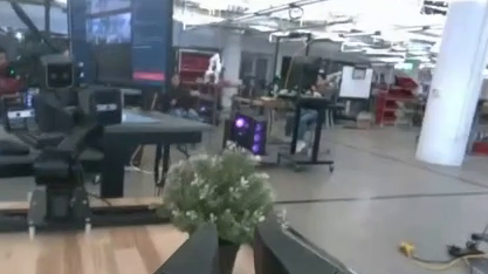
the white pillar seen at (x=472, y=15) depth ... 471 centimetres
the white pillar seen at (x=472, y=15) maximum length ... 209 centimetres
